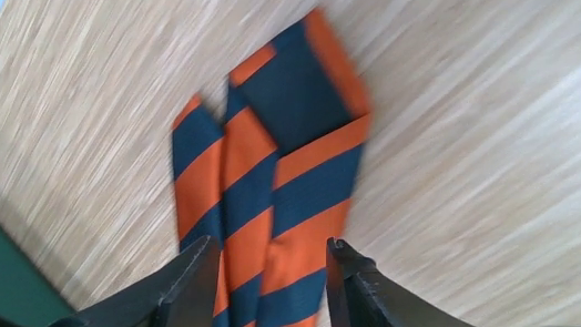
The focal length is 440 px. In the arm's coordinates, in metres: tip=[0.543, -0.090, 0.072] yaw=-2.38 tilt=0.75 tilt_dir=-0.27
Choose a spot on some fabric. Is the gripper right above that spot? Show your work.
Fabric: pixel (263, 181)
Spot straight below the gripper: (318, 208)
Gap right in the image ~ -0.027 m
Gap up in the image ~ 0.009 m
Image right, in the arm's axes = (cos(yaw), sin(yaw)) = (cos(-2.38), sin(-2.38)) = (-0.724, -0.690)
Image up, in the arm's axes = (-sin(yaw), cos(yaw)) = (0.690, -0.724)
Move = gap right * image right + gap up * image up = -0.027 * (-0.724, -0.690) + 0.009 * (0.690, -0.724) = (0.026, 0.012) m
Target = tip + move = (0.543, -0.090) + (0.026, 0.012) = (0.569, -0.078) m
Length of the move = sqrt(0.026**2 + 0.012**2) = 0.029 m
Lined up (within 0.02 m)? 0.029 >= 0.02, so no
